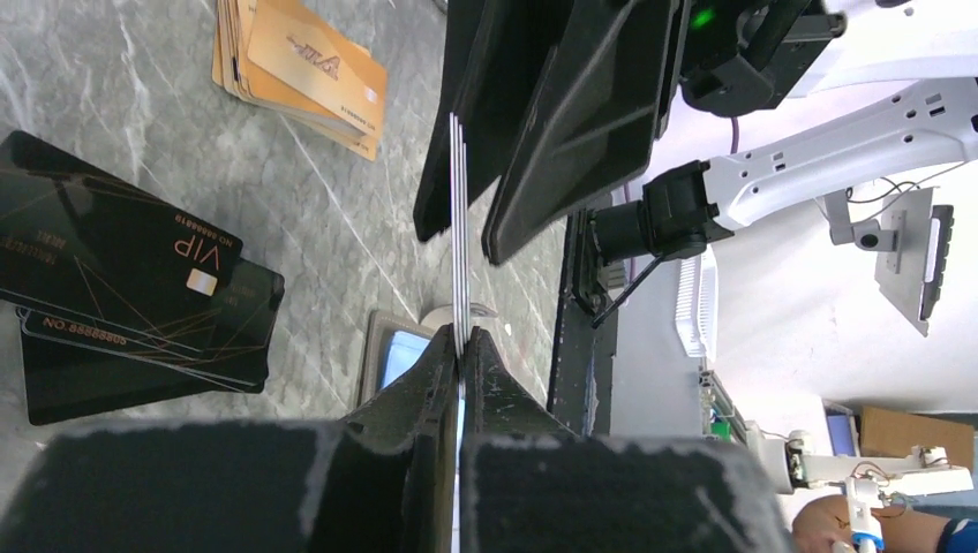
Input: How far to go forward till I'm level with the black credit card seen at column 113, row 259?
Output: 4 centimetres
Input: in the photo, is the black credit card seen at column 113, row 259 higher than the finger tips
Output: yes
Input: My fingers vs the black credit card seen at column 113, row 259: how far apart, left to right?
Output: left by 13 centimetres
